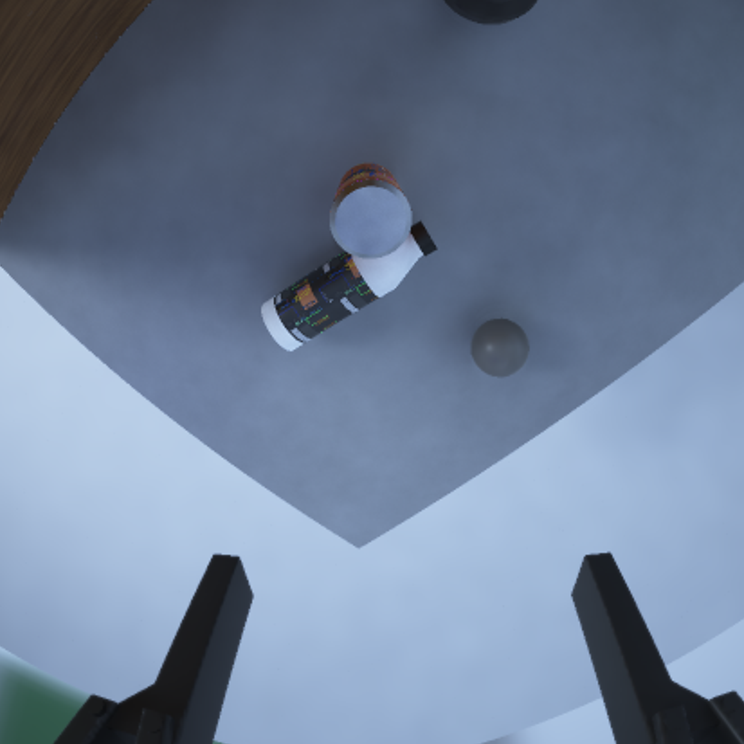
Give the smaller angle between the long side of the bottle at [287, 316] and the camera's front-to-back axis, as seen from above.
60 deg
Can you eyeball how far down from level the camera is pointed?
59 deg
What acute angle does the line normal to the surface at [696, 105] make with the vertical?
0 deg
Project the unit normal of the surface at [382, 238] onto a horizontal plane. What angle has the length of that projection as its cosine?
89 deg
